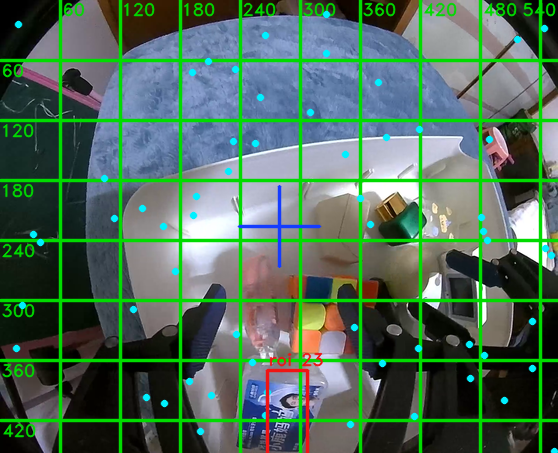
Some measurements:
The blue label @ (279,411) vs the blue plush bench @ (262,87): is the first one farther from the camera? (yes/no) no
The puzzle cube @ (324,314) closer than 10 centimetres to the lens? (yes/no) no
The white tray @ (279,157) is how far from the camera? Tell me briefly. Relative to the camera, the white tray @ (279,157) sits at a depth of 11.9 centimetres.
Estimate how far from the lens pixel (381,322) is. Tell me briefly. The range from the camera to pixel (381,322) is 8.1 centimetres.
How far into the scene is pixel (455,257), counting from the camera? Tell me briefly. The range from the camera to pixel (455,257) is 13.5 centimetres.
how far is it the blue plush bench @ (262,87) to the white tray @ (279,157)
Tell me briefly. The distance separating the blue plush bench @ (262,87) and the white tray @ (279,157) is roughly 16.9 centimetres.
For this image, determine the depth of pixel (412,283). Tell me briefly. Measured from the camera, pixel (412,283) is 15.9 centimetres away.
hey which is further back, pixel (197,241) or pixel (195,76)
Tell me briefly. Comparing how far pixel (197,241) and pixel (195,76) are from the camera, the farther is pixel (195,76).
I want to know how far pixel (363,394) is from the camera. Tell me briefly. In this image, the depth of pixel (363,394) is roughly 17.1 centimetres.
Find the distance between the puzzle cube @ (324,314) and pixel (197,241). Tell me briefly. The distance from the puzzle cube @ (324,314) to pixel (197,241) is 12.5 centimetres.
